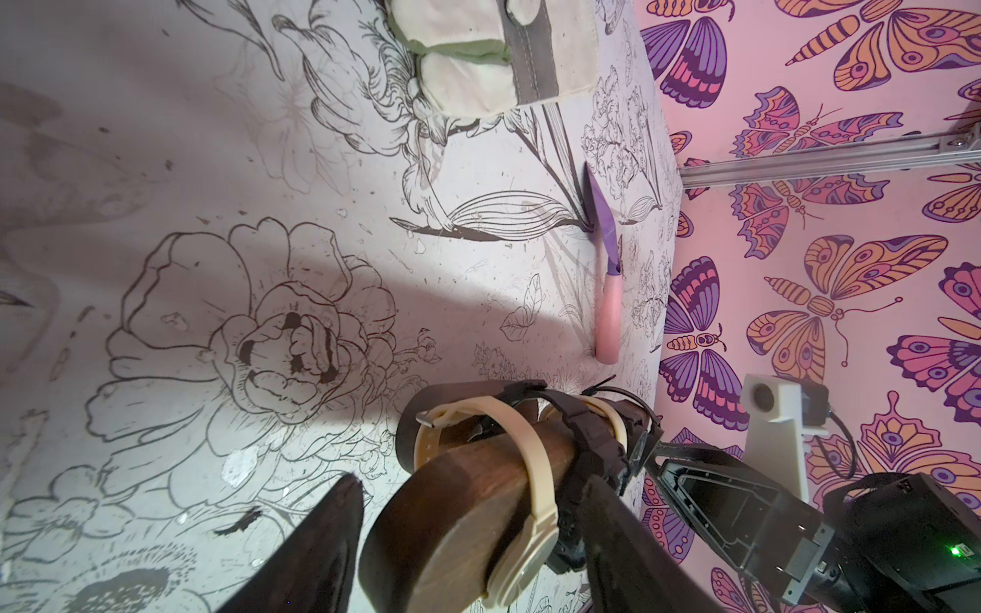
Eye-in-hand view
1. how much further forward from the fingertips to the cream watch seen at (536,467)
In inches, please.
0.4 in ahead.
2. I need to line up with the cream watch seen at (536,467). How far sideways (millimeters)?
Something like 19 mm right.
